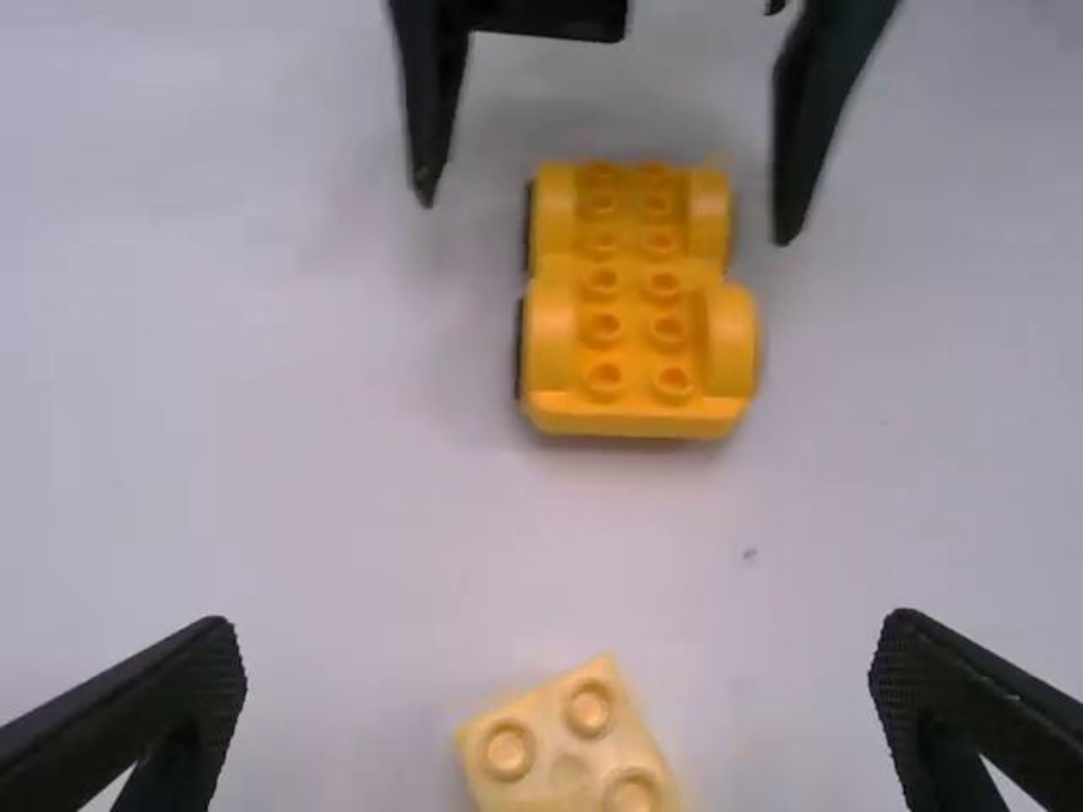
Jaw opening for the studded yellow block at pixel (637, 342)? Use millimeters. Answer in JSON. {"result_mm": 55}
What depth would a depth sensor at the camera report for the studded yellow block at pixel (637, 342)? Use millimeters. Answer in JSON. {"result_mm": 167}
